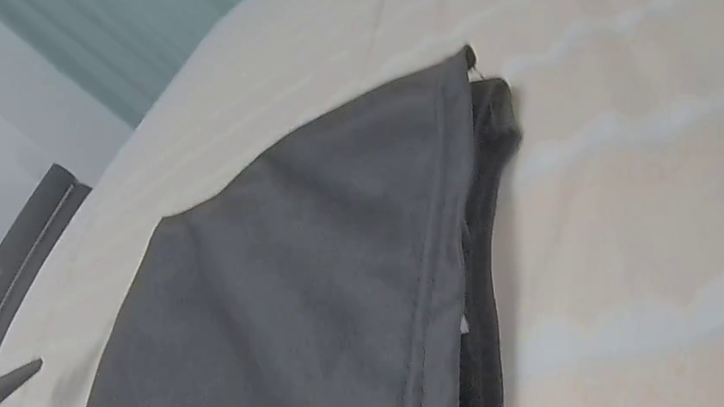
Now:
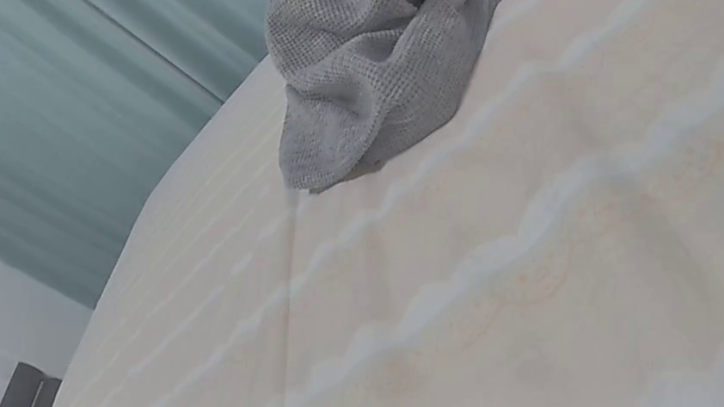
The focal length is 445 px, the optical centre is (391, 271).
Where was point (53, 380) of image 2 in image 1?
[83, 184]
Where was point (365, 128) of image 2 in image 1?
out of view
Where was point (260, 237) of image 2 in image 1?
[352, 16]
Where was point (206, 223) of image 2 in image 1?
[296, 21]
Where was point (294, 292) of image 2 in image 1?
[379, 33]
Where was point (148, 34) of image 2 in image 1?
out of view
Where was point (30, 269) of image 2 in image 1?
[82, 79]
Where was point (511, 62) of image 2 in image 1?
out of view
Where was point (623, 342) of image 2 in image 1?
[558, 19]
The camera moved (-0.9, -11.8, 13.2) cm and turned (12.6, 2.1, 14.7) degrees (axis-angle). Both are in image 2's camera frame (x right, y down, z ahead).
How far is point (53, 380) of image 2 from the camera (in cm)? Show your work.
In image 1: (83, 184)
Lens distortion: too large to triangulate
Depth by eye ~ 199.2 cm
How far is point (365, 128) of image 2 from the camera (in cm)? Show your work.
In image 1: out of view, so can't triangulate
Depth by eye ~ 22.4 cm
